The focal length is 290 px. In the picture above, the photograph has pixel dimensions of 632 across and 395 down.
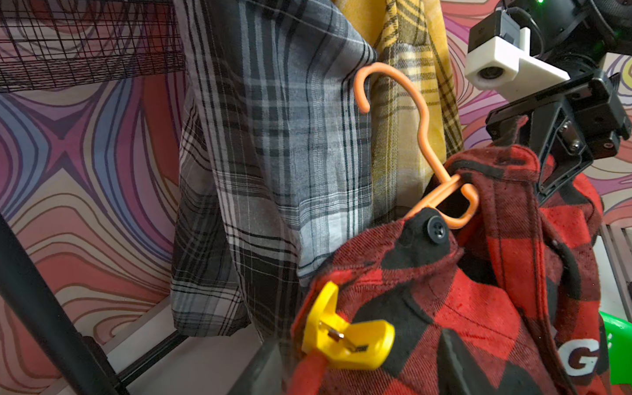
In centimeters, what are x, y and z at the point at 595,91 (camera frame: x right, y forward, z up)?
(23.2, 21.8, 8.2)

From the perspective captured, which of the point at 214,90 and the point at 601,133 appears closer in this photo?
the point at 214,90

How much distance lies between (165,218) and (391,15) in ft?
1.647

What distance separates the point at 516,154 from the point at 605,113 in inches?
5.18

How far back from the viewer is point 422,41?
230 mm

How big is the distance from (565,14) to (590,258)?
0.710ft

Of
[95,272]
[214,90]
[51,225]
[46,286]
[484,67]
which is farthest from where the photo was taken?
[95,272]

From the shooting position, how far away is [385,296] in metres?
0.129

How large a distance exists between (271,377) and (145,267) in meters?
0.549

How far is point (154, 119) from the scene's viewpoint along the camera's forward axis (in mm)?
504

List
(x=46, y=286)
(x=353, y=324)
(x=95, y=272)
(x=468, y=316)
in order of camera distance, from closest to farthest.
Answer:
1. (x=353, y=324)
2. (x=468, y=316)
3. (x=46, y=286)
4. (x=95, y=272)

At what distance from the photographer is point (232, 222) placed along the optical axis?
0.689 feet

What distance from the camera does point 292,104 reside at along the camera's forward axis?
0.161 metres

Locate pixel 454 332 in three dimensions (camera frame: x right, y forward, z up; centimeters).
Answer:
(4.1, 8.4, -3.7)

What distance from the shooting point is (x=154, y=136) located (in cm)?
51.0

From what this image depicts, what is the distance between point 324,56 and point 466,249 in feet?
0.465

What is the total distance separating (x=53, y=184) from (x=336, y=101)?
430 mm

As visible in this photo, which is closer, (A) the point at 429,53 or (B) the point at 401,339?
(B) the point at 401,339

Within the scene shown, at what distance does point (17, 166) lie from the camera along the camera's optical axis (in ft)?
1.279

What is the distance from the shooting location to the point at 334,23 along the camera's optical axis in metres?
0.144

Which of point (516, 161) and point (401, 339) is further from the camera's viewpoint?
point (516, 161)

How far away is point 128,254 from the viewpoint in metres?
0.519

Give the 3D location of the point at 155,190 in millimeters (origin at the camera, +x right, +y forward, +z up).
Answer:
(-268, 530, 12)
